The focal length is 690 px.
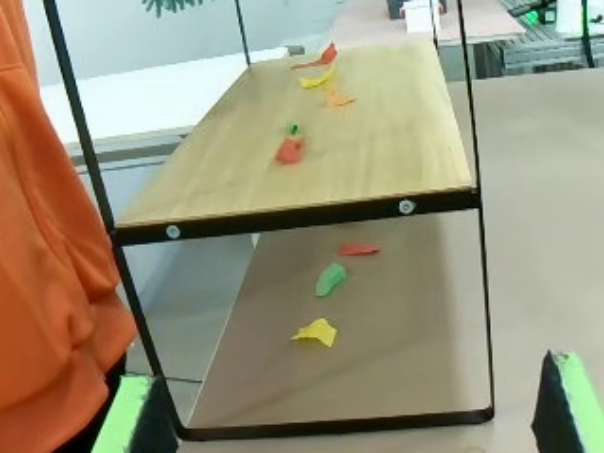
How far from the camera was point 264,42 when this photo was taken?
3.664 m

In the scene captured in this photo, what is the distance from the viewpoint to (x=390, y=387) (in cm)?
46.0

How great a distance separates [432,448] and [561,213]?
329mm

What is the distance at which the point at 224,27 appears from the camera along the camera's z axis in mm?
3907

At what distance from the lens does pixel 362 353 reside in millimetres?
501

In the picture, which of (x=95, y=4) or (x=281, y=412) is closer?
(x=281, y=412)

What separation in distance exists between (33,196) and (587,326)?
495 millimetres

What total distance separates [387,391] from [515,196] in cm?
31.5

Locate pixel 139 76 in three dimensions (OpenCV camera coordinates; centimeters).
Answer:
(-40.1, -36.4, 162.7)

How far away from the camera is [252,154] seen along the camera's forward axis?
446mm

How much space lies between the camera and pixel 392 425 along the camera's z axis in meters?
0.421

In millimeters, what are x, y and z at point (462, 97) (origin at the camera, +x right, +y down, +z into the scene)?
(249, -197, 1027)

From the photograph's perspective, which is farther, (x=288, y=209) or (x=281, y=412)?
(x=281, y=412)

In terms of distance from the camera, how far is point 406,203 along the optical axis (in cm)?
34.8

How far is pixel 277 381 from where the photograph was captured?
1.598 ft

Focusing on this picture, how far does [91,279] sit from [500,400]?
42.8 cm

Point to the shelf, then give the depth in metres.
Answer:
(355, 116), 0.483 metres

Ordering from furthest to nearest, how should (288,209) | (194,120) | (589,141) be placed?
(194,120) > (589,141) > (288,209)
